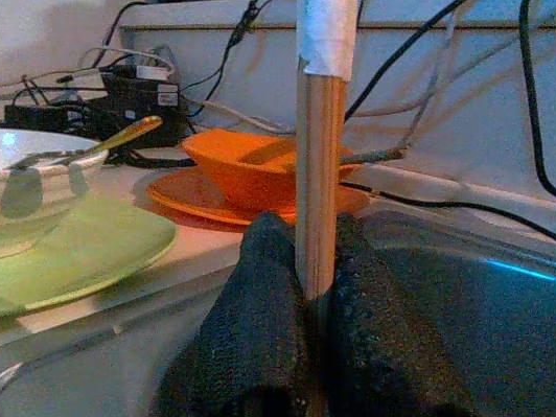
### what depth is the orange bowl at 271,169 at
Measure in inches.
13.6 in.

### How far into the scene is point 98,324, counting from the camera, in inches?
8.2 in.

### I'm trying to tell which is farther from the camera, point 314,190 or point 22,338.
Point 22,338.

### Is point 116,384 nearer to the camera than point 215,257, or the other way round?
Point 116,384.

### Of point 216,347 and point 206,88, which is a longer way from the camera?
Point 206,88.

